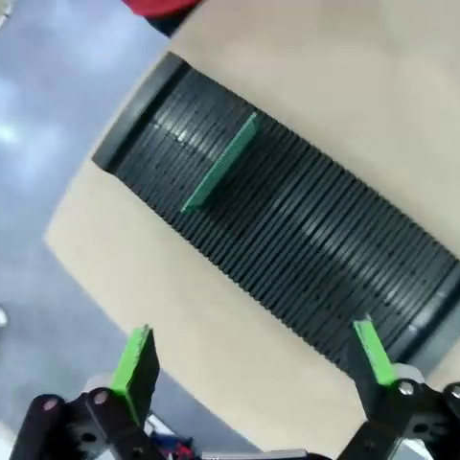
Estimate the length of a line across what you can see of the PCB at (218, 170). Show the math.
Real size ≈ 12.4 cm
Edges: (188, 211), (257, 119)
Size in pixels = √((257 - 188)² + (211 - 119)²) = 115 px
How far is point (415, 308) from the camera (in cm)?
33.7
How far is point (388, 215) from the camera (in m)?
0.35
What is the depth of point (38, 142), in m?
1.69
